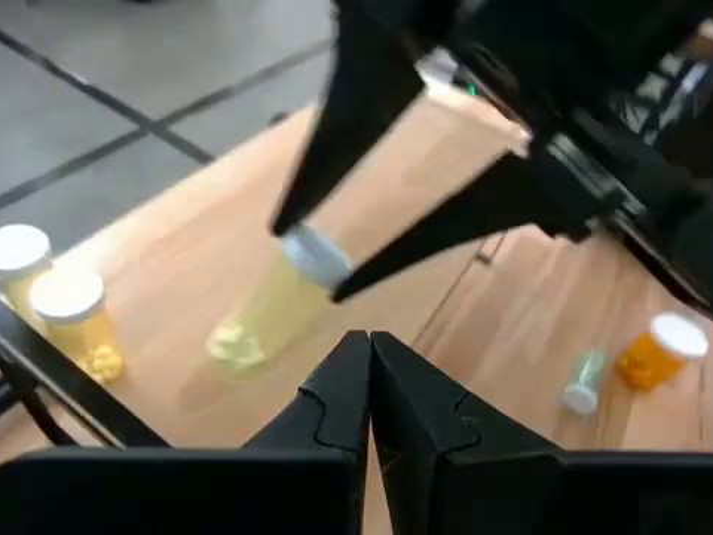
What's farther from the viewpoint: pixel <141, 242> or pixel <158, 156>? Pixel <158, 156>.
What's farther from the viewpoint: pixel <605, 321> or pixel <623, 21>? Pixel <605, 321>.
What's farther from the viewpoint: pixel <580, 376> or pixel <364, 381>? Pixel <580, 376>.
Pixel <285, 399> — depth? 23.6 cm.
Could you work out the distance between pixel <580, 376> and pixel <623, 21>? 39.1 cm.
